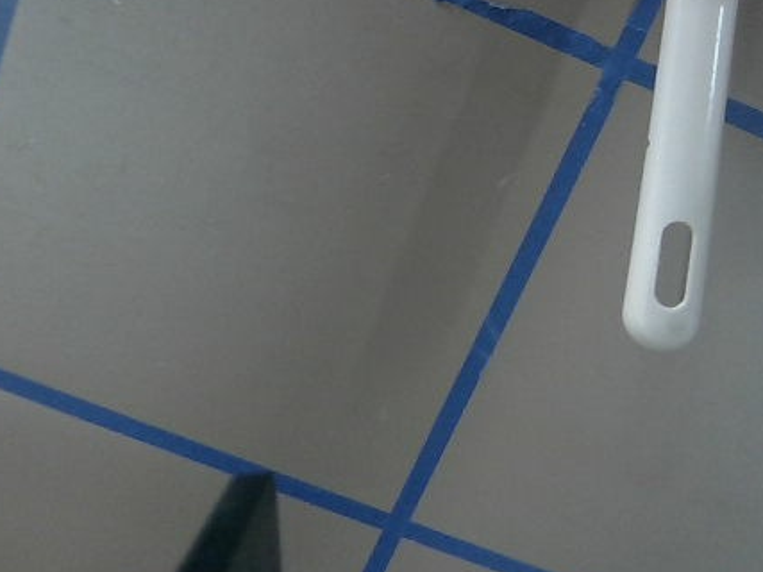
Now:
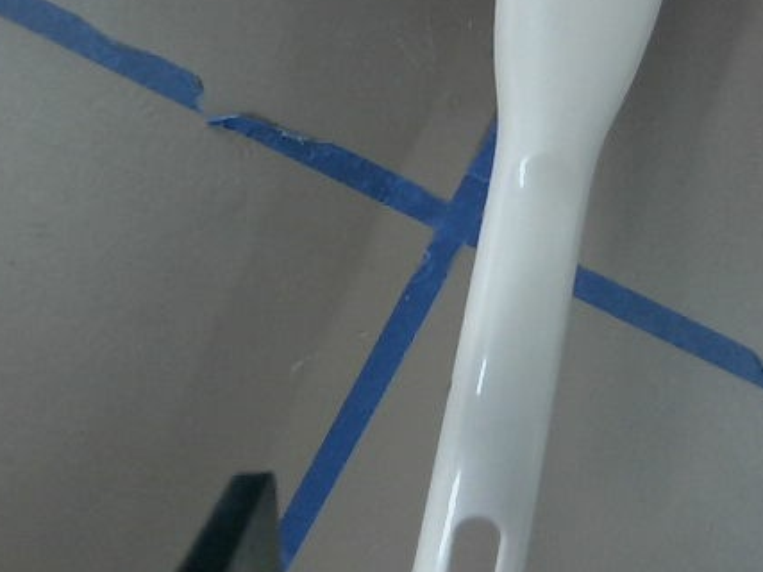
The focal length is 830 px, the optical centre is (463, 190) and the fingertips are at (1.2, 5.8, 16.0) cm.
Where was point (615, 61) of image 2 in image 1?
out of view
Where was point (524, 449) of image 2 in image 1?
[704, 180]
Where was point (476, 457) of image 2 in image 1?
[674, 183]
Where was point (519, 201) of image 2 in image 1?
[692, 12]
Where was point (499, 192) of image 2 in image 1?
[675, 9]
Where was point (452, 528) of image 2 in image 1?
[660, 229]
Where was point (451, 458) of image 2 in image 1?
[656, 185]
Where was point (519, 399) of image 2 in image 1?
[700, 147]
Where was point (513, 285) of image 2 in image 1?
[690, 72]
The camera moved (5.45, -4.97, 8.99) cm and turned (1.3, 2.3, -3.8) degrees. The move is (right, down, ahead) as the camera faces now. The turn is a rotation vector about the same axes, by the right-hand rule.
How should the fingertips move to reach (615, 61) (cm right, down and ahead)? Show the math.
Same point in image 1: out of view, so can't triangulate
Depth by eye ≈ 18.1 cm
Right of the camera = (x - centre x) * depth / focal length = (615 - 463) * 18.1 / 830 = 3.3 cm
Down from the camera = (y - centre y) * depth / focal length = (61 - 190) * 18.1 / 830 = -2.8 cm
From the fingertips = (right, down, depth) - fingertips = (3.3, -2.8, 18.1) - (1.2, 5.8, 16.0) = (2.1, -8.6, 2.1) cm
Would closing now pinch that exact spot? no
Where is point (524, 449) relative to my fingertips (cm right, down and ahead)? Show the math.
Same point in image 1: (704, 180)
Lens distortion: small
Without the rotation = (704, 180) rotated by (-1.3, -2.3, 3.8) degrees = (668, 214)
Disparity in y = 214 - 449 = -235 px
Pixels from centre = 214 - 190 = 24 px
Depth = (focal length * move down - pixels from centre * move ahead) / disparity = (830 * (-4.97) - 24 * 8.99) / (-235) = (-4125.1 - 215.76) / (-235) = -4340.86 / (-235) = 18.5 cm
Right of the camera = (x - centre x) * depth / focal length = (524 - 463) * 18.5 / 830 = 1.4 cm
Down from the camera = (y - centre y) * depth / focal length = (449 - 190) * 18.5 / 830 = 5.8 cm
From the fingertips = (right, down, depth) - fingertips = (1.4, 5.8, 18.5) - (1.2, 5.8, 16.0) = (0.2, 0.0, 2.5) cm
Would closing now pinch that exact spot? no
